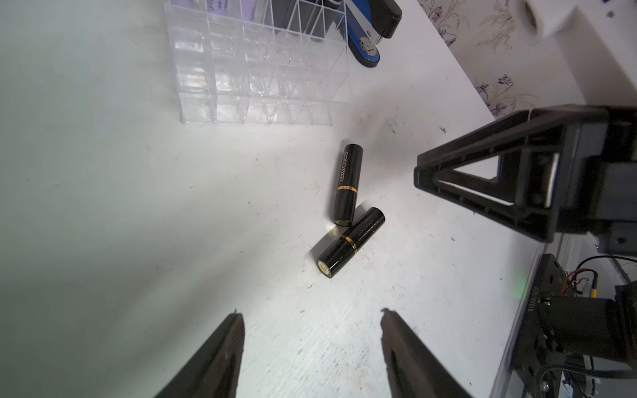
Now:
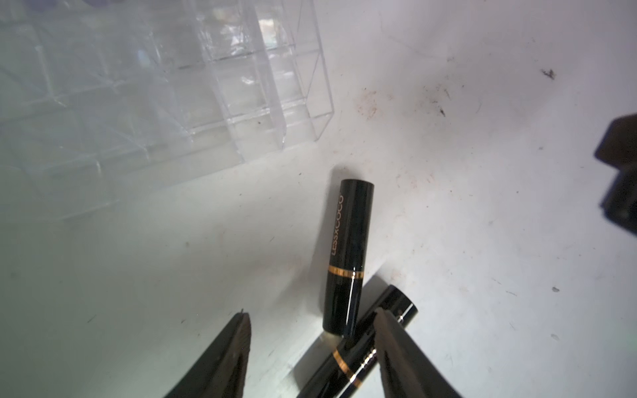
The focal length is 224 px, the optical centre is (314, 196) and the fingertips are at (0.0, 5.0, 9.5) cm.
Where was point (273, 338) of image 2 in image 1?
[302, 226]
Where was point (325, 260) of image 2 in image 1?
[335, 186]
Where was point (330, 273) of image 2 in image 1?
[340, 190]
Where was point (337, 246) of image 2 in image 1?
[345, 175]
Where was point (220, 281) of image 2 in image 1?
[273, 185]
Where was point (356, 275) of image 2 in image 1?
[355, 190]
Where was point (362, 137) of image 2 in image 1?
[354, 131]
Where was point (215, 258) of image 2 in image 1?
[272, 171]
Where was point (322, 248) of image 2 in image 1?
[333, 181]
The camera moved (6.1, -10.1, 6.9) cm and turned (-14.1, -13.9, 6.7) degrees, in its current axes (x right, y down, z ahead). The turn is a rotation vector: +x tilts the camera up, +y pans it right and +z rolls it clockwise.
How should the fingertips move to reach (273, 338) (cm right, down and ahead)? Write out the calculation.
Same point in image 1: (302, 226)
Lens distortion: small
Corrected for the turn = (302, 226) rotated by (14.1, 13.9, -6.7) degrees = (357, 168)
Parallax in y = 168 - 338 = -170 px
Pixels from centre = 168 - 196 = -28 px
Depth = (focal length * move down - pixels from centre * move ahead) / parallax = (224 * (-10.1) - (-28) * 6.9) / (-170) = (-2262.4 - (-193.2)) / (-170) = -2069.2 / (-170) = 12.2 cm
Right of the camera: about -2.2 cm
Down from the camera: about 7.3 cm
Offset = (right, down, depth) - fingertips = (-2.2, 7.3, 12.2) - (0.0, 5.0, 9.5) = (-2.2, 2.3, 2.7) cm
If I closed now, would that point be between the fingertips? no
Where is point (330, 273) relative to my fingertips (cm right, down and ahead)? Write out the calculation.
Same point in image 1: (340, 190)
Lens distortion: small
Corrected for the turn = (340, 190) rotated by (14.1, 13.9, -6.7) degrees = (396, 124)
Parallax in y = 124 - 273 = -149 px
Pixels from centre = 124 - 196 = -72 px
Depth = (focal length * move down - pixels from centre * move ahead) / parallax = (224 * (-10.1) - (-72) * 6.9) / (-149) = (-2262.4 - (-496.8)) / (-149) = -1765.6 / (-149) = 11.8 cm
Right of the camera: about 0.8 cm
Down from the camera: about 3.8 cm
Offset = (right, down, depth) - fingertips = (0.8, 3.8, 11.8) - (0.0, 5.0, 9.5) = (0.8, -1.2, 2.3) cm
If I closed now, would that point be between the fingertips? no
